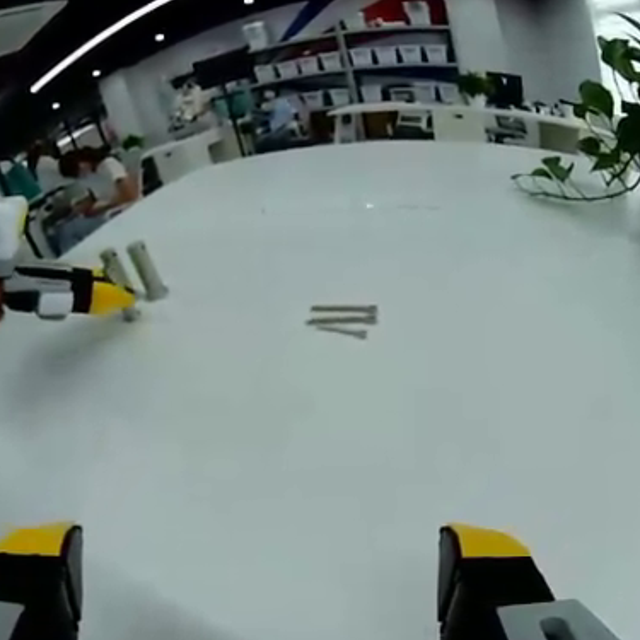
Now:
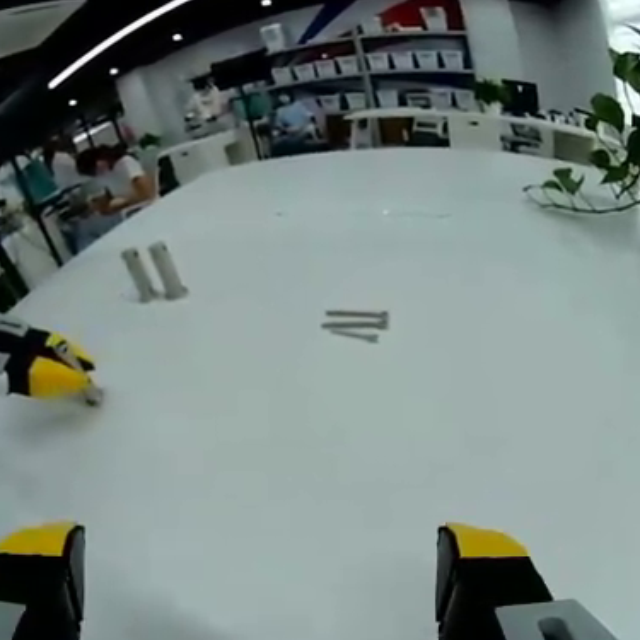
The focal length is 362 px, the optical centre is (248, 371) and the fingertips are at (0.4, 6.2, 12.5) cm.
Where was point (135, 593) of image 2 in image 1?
[133, 594]
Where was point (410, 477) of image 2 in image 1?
[406, 478]
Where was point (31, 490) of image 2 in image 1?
[20, 494]
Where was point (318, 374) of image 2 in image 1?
[305, 373]
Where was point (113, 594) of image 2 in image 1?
[110, 597]
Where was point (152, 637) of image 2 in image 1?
out of view
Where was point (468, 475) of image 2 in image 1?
[467, 474]
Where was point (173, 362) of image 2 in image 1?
[157, 363]
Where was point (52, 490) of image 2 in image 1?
[40, 493]
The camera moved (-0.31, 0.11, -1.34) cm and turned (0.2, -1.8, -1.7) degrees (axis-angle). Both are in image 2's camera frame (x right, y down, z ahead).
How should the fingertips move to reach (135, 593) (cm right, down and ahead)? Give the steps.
Match in image 1: (133, 594)
Lens distortion: too large to triangulate
Depth by eye ≈ 15.8 cm
Right of the camera ≈ -5.9 cm
Down from the camera ≈ 11.6 cm
From the fingertips = (right, down, depth) - fingertips = (-5.9, 11.6, 15.8) - (0.4, 6.2, 12.5) = (-6.3, 5.4, 3.3) cm
Is that point where the fingertips would close? no
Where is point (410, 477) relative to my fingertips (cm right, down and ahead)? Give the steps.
Match in image 1: (406, 478)
Lens distortion: too large to triangulate
Depth by eye ≈ 17.1 cm
Right of the camera ≈ 8.5 cm
Down from the camera ≈ 5.5 cm
From the fingertips = (right, down, depth) - fingertips = (8.5, 5.5, 17.1) - (0.4, 6.2, 12.5) = (8.1, -0.7, 4.6) cm
Is that point where the fingertips would close? no
